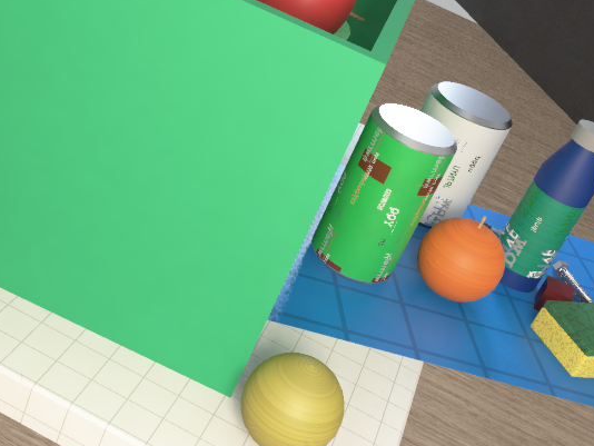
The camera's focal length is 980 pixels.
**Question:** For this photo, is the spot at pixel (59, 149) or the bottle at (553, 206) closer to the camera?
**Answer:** The spot at pixel (59, 149) sits closer.

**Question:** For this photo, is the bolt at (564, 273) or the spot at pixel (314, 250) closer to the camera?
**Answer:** The spot at pixel (314, 250) sits closer.

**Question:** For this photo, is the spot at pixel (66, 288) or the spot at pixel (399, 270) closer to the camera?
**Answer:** The spot at pixel (66, 288) sits closer.

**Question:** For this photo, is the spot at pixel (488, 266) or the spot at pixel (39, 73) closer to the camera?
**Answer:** The spot at pixel (39, 73) sits closer.

